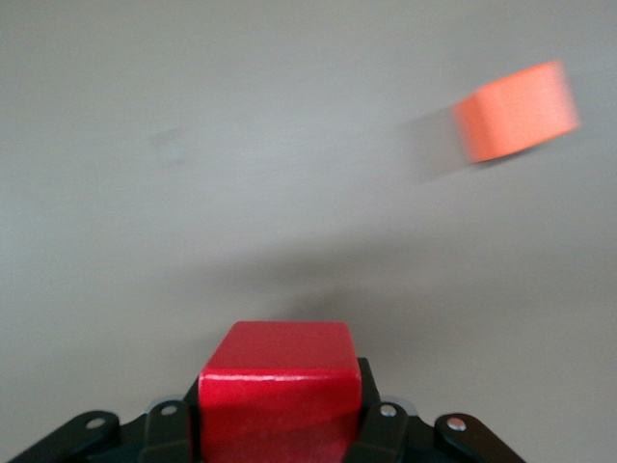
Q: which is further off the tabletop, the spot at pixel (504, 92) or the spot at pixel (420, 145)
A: Of the spot at pixel (504, 92) and the spot at pixel (420, 145), the spot at pixel (504, 92) is higher.
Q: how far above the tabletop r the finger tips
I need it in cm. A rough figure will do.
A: The tool tip's height over the tabletop is 14 cm.
